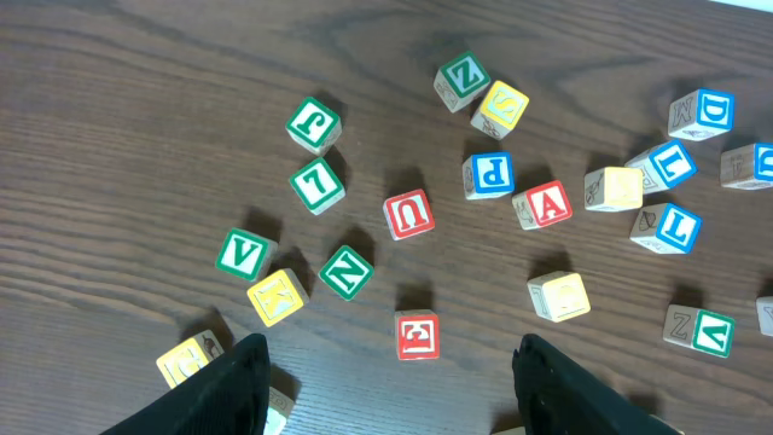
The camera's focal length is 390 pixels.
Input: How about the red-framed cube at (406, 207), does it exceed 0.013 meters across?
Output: yes
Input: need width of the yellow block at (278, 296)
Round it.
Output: A gripper closing on the yellow block at (278, 296) needs an opening of about 3 centimeters.
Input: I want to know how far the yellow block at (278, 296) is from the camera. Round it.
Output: Along the camera's viewing axis, the yellow block at (278, 296) is 27 centimeters out.
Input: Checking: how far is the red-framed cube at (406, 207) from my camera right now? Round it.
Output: The red-framed cube at (406, 207) has a depth from the camera of 29 centimeters.
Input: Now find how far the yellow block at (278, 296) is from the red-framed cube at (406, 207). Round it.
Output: The 3D distance between the red-framed cube at (406, 207) and the yellow block at (278, 296) comes to 11 centimeters.
